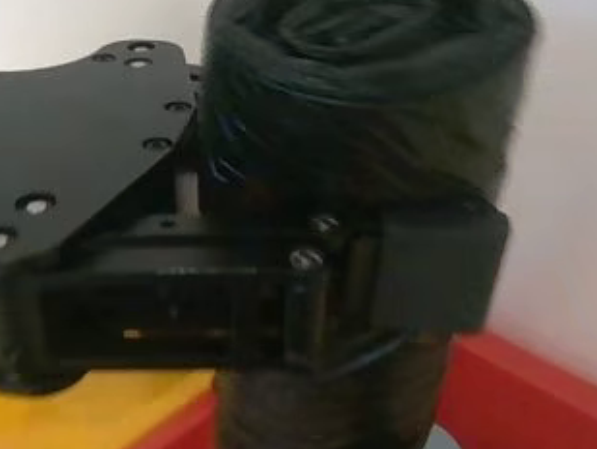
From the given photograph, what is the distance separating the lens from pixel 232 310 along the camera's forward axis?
107mm

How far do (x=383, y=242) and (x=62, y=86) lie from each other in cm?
7.3

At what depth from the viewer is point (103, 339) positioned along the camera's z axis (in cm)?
10.7

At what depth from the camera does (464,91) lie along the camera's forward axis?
0.106 meters

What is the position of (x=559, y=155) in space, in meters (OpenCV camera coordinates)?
(0.089, -0.023, 0.284)

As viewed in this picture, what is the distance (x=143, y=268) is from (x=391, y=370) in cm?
5.5

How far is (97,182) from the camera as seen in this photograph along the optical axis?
0.114 meters

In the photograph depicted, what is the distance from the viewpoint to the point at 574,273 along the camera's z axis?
0.305 m

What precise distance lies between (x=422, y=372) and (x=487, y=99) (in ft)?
0.183

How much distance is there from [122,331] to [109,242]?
0.51 inches

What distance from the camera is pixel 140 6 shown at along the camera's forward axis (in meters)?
0.424

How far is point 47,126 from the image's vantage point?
0.426 feet

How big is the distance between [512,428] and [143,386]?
18.8cm

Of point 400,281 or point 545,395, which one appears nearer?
point 400,281

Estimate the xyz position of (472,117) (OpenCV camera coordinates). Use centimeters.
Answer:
(2.3, -1.4, 10.9)

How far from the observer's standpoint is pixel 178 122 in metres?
0.133

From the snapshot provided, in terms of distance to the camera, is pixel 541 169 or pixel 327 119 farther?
pixel 541 169

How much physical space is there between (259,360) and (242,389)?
0.123ft

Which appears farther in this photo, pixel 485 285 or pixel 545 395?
pixel 545 395

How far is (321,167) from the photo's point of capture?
10.9cm

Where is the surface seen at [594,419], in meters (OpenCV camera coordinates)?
(0.110, 0.073, 0.297)
